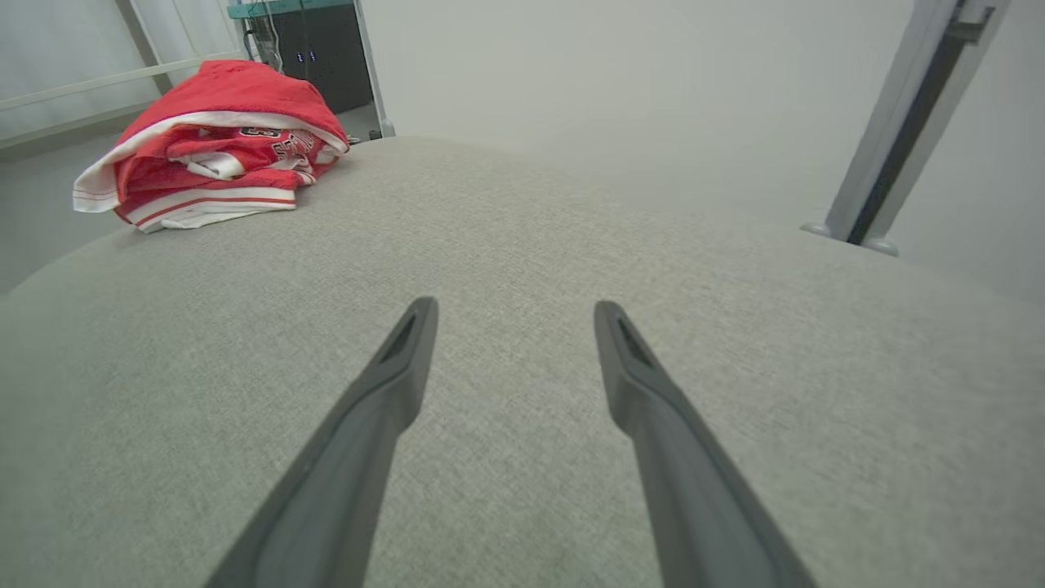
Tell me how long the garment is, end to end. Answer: 7.8 inches
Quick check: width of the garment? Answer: 5.3 inches
